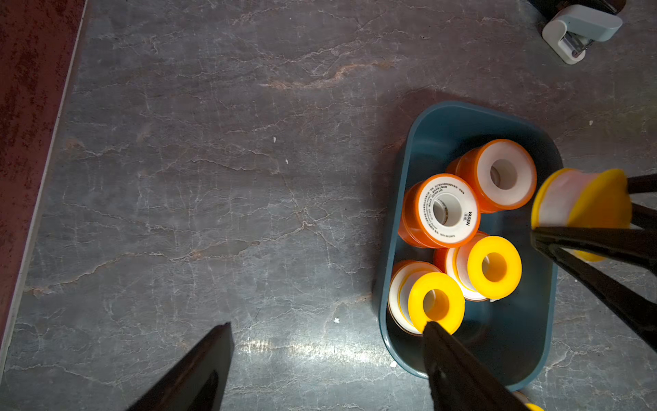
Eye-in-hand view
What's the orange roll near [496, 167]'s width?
72 mm

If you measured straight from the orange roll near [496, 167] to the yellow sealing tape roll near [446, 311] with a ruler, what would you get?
155 mm

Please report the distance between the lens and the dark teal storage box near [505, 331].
249 mm

